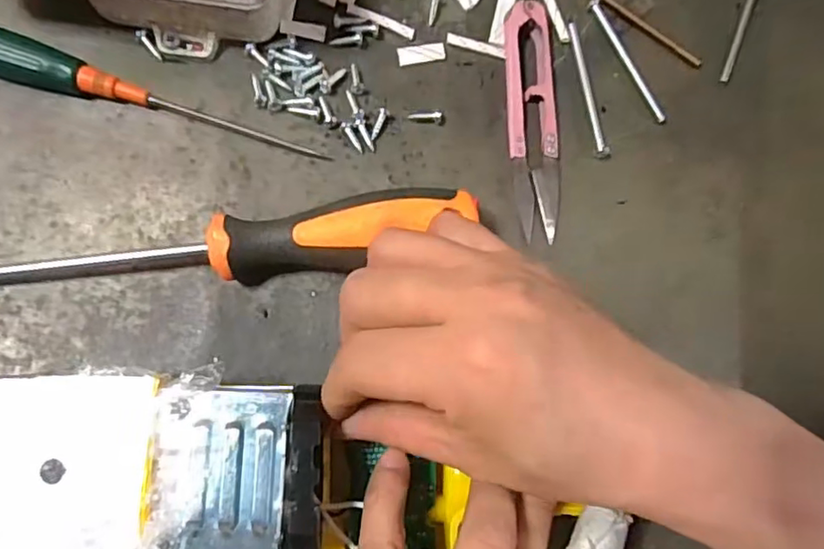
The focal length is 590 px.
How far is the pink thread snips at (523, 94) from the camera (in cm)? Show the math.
Edges: (519, 0), (532, 240)
Actual size: about 10.4 cm
Size in the image = sqrt((532 - 519)^2 + (240 - 0)^2) = 240 px
Depth = focal length * actual size / size in the image = 590 * 10.4 / 240 = 25.6 cm
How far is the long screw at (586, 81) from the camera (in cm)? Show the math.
Edges: (572, 21), (604, 158)
Actual size: about 6.2 cm
Size in the image = sqrt((604 - 572)^2 + (158 - 21)^2) = 141 px
Depth = focal length * actual size / size in the image = 590 * 6.2 / 141 = 25.9 cm
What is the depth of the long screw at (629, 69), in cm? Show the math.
Edges: (590, 0), (663, 124)
Actual size: about 6.5 cm
Size in the image = sqrt((663 - 590)^2 + (124 - 0)^2) = 144 px
Depth = focal length * actual size / size in the image = 590 * 6.5 / 144 = 26.6 cm
